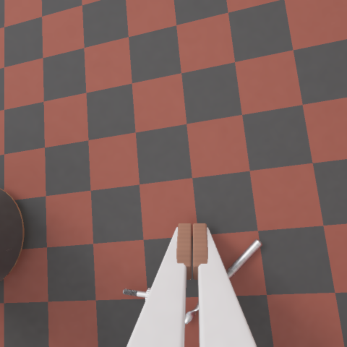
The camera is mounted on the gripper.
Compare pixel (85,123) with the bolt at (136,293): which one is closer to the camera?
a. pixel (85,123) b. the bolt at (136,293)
b
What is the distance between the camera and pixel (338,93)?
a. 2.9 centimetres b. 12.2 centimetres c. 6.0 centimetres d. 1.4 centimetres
b
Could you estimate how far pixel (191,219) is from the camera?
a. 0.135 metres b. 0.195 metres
a
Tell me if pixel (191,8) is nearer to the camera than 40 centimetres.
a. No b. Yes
b
